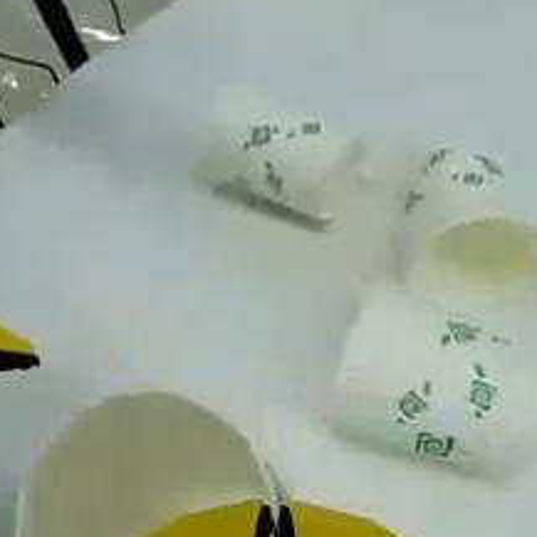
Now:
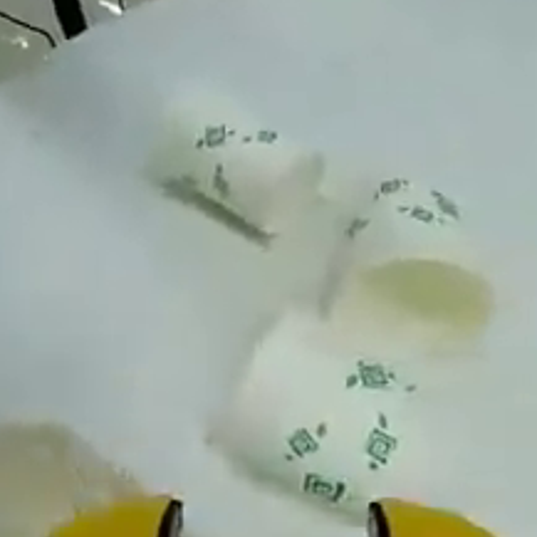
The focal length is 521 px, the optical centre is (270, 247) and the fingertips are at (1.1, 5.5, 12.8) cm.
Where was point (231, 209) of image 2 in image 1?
[283, 202]
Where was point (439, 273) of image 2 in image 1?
[499, 230]
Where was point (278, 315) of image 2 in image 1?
[359, 293]
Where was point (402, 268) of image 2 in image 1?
[465, 231]
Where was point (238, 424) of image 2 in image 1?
[348, 399]
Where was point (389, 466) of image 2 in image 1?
[493, 413]
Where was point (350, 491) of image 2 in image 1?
[459, 443]
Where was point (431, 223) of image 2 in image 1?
[482, 185]
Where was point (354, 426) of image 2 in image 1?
[456, 381]
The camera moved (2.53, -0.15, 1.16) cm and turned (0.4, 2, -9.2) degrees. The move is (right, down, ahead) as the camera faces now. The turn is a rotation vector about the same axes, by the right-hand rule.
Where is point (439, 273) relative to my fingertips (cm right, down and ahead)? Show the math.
Same point in image 1: (499, 230)
Lens distortion: too large to triangulate
Depth ≈ 21.0 cm
Right of the camera ≈ 7.1 cm
Down from the camera ≈ 1.1 cm
From the fingertips = (right, down, depth) - fingertips = (7.1, 1.1, 21.0) - (1.1, 5.5, 12.8) = (6.0, -4.4, 8.2) cm
Would the fingertips close on that exact spot? no
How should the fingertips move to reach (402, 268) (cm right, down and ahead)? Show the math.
Same point in image 1: (465, 231)
Lens distortion: too large to triangulate
Depth ≈ 21.1 cm
Right of the camera ≈ 5.5 cm
Down from the camera ≈ 0.9 cm
From the fingertips = (right, down, depth) - fingertips = (5.5, 0.9, 21.1) - (1.1, 5.5, 12.8) = (4.4, -4.6, 8.3) cm
Would the fingertips close on that exact spot? no
